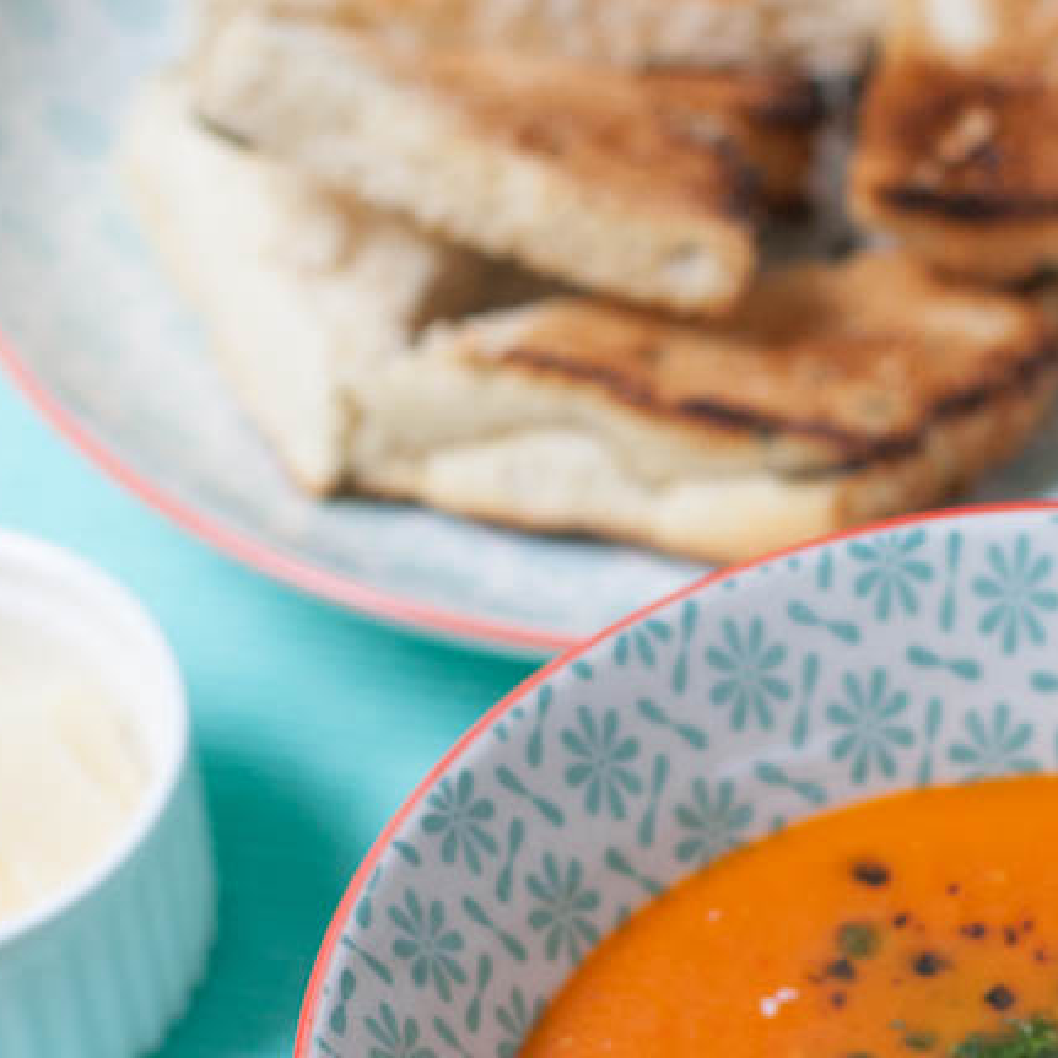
Q: The toasted bread slice at [718, 408] is how far from the camera (m)? Roughly is fine. Number only.
A: 0.55
Q: Quick check: how far is the toasted bread slice at [718, 408] from the stack of bread at [776, 121] (m)? Roughly is fine. Number only.
A: 0.08
